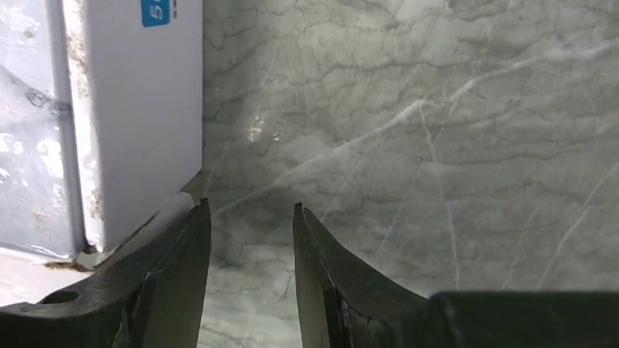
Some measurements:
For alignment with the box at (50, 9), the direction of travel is left.
